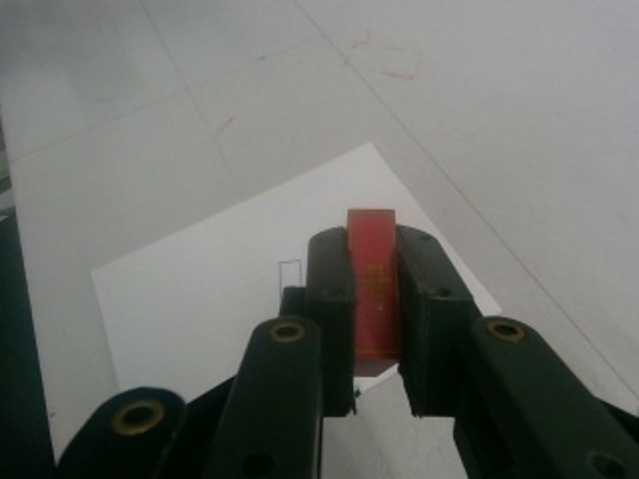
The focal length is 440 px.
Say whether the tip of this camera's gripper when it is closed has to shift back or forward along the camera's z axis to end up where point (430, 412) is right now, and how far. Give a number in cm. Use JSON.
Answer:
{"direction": "back", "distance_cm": 3.5}

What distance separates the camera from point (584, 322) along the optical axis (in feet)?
0.550

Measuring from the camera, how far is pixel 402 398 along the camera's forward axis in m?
0.161

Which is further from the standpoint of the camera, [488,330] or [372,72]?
[372,72]

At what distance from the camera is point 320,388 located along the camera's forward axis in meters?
0.061

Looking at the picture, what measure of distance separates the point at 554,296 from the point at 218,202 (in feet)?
0.513

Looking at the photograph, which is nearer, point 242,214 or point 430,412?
point 430,412

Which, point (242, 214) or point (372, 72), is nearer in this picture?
point (242, 214)

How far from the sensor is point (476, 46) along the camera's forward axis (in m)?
0.255

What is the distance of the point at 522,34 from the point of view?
0.257 m

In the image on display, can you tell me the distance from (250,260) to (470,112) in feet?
0.456

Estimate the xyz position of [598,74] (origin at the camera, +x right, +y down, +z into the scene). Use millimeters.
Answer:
(154, -91, 234)

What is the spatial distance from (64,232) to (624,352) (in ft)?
0.823

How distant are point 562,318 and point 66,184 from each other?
0.802ft

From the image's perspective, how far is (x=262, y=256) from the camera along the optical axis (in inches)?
7.76

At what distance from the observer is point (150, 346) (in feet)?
0.594

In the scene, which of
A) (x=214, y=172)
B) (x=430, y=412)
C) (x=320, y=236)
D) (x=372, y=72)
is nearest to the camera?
(x=430, y=412)

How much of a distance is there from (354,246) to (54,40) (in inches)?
11.79

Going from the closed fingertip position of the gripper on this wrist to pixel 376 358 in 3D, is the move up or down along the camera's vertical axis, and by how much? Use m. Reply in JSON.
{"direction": "down", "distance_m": 0.018}

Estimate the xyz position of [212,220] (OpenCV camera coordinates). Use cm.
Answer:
(-5.1, -0.9, 21.0)

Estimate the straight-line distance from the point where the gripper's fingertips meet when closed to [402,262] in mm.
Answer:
22

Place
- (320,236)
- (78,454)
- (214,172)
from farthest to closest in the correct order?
(214,172)
(320,236)
(78,454)

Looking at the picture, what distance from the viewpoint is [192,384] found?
17.1 centimetres

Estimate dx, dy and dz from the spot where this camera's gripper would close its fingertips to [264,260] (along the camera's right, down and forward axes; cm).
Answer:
(-3.6, 0.3, 8.4)

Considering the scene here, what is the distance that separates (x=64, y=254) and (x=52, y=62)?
0.492 ft

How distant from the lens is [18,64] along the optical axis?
28.4cm

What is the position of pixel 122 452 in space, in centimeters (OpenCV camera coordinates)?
(-2.4, 2.5, 5.2)
